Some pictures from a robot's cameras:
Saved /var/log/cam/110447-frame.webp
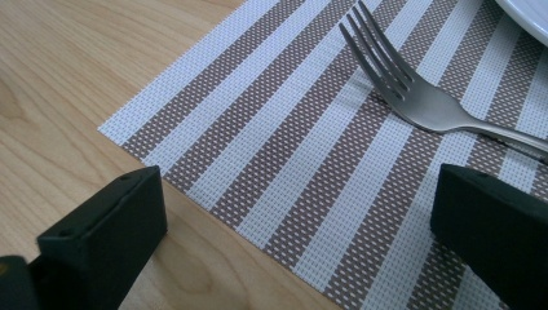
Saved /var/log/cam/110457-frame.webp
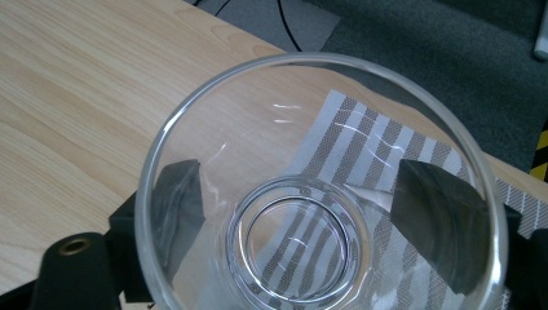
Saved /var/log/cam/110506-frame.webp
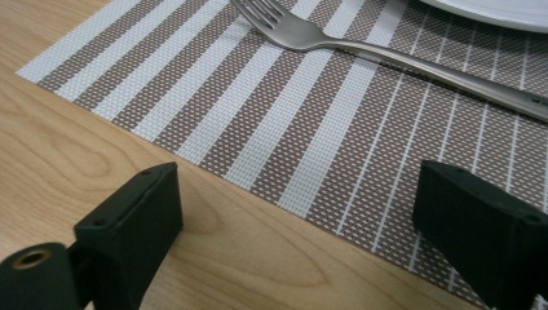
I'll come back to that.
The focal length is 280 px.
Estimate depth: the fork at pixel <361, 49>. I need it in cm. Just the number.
13.5

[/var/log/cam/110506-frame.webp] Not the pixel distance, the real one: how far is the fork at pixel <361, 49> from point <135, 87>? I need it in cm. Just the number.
10.8

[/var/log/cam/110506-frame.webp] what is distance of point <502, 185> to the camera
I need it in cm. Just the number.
10.7

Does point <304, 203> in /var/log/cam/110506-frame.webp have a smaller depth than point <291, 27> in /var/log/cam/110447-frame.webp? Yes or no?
Yes.

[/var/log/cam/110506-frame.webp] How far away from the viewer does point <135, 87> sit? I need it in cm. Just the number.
13.0

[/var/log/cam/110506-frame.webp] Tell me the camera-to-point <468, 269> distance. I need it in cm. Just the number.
6.8

